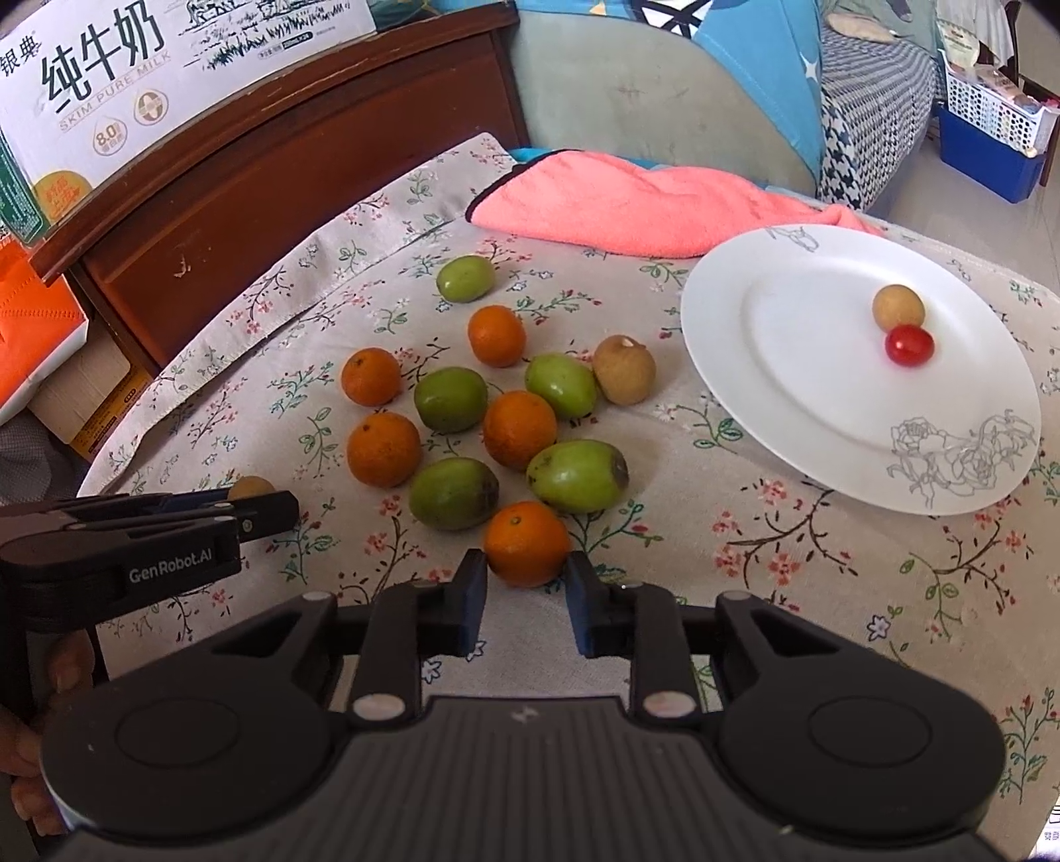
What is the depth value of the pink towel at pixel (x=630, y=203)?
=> 29.4 centimetres.
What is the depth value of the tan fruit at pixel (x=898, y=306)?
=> 18.7 centimetres.
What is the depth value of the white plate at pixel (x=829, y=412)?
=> 18.7 centimetres.
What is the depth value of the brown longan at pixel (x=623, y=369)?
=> 20.2 centimetres.
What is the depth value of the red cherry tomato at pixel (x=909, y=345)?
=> 18.0 centimetres.
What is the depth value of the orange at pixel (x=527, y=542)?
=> 14.6 centimetres.
